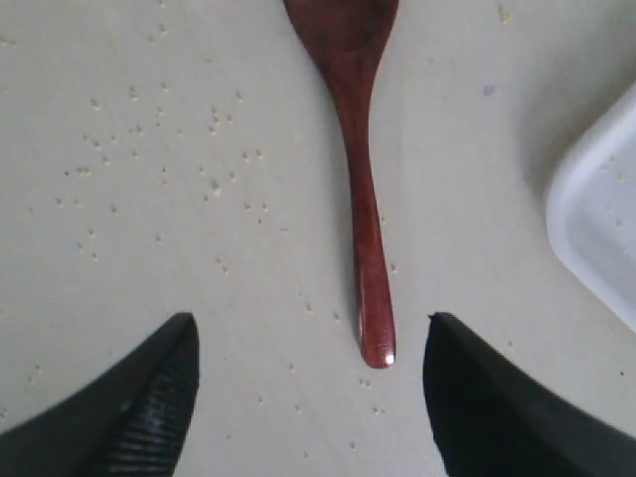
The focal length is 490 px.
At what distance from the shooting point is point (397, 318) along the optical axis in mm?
209

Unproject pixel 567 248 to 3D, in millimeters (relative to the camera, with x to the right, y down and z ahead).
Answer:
(98, 12, 193)

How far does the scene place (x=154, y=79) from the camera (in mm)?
184

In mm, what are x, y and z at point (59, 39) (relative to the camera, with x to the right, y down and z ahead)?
(-94, -65, 180)

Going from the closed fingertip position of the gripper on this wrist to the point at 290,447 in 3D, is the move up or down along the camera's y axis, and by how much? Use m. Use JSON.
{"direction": "down", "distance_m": 0.073}

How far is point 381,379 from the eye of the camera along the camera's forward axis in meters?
0.216

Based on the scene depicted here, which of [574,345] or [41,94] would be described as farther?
[574,345]

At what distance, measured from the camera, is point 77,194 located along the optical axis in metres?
0.194

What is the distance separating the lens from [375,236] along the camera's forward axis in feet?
0.632

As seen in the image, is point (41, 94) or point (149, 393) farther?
point (41, 94)

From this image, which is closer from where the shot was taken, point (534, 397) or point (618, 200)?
point (534, 397)

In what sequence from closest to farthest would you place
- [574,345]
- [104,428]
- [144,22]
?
[104,428]
[144,22]
[574,345]

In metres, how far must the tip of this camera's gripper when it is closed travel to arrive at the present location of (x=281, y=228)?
0.084

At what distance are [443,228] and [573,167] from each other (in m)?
0.052

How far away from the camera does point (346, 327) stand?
21.0 centimetres

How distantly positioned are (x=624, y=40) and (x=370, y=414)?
0.182 metres

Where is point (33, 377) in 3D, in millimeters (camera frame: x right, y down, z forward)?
(-123, 69, 215)

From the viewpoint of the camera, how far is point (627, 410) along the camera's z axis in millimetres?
221

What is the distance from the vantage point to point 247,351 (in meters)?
0.212

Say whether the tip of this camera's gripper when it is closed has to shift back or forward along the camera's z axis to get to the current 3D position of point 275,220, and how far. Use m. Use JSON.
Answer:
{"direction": "forward", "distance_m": 0.078}

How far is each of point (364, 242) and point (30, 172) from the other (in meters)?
0.133

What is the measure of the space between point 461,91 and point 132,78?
12.3 centimetres

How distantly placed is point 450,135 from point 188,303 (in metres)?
0.127

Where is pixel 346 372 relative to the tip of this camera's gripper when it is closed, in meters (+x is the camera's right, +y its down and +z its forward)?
(0.014, 0.036, 0.095)

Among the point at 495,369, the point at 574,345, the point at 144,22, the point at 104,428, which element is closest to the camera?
the point at 104,428

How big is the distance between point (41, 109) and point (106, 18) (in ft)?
0.140

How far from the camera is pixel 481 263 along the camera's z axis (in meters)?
0.203
